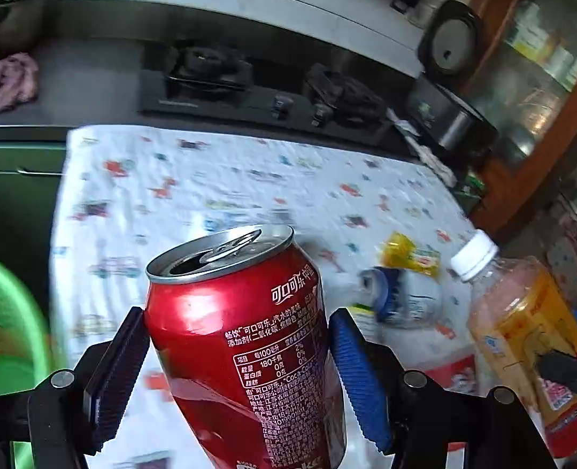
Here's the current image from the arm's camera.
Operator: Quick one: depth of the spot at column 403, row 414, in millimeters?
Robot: 69mm.
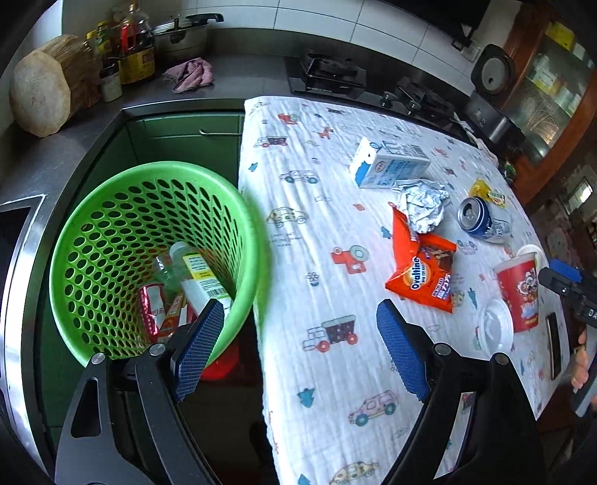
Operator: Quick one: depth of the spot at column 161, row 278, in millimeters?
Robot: 352mm.
